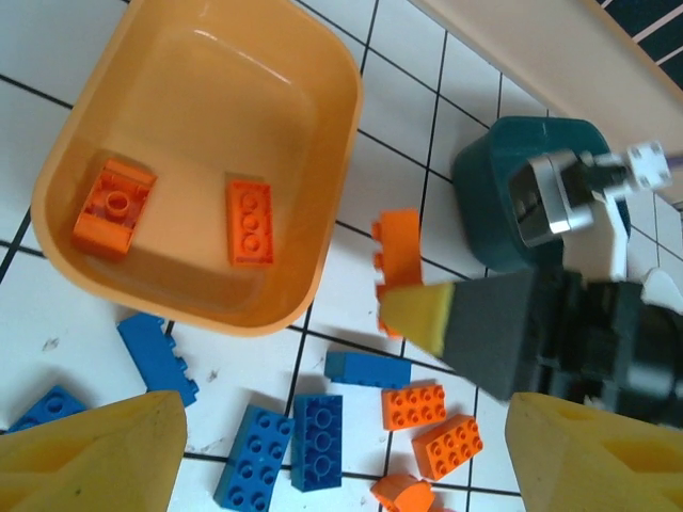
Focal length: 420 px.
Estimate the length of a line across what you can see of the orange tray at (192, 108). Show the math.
True span ≈ 16.7 cm
Edges: (68, 120), (342, 188)
Span in pixels = √((342 - 68)² + (188 - 120)²) = 282 px
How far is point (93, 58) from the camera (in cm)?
29.3
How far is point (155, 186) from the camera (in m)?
0.295
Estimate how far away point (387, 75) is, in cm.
44.3
